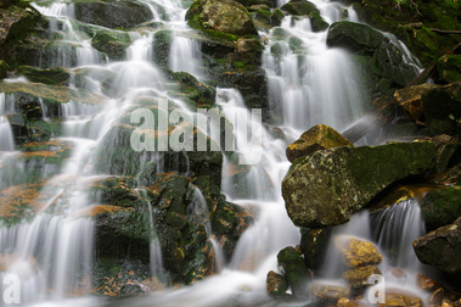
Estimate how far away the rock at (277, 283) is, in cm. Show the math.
Endpoints: (274, 271), (274, 297)
Physical size ≈ 32.7 cm
Size in pixels = 297 - 271 = 26 px
Focal length ≈ 320 px
Distance = focal length * physical size / size in pixels = 320 * 32.7 / 26 = 402.5 cm
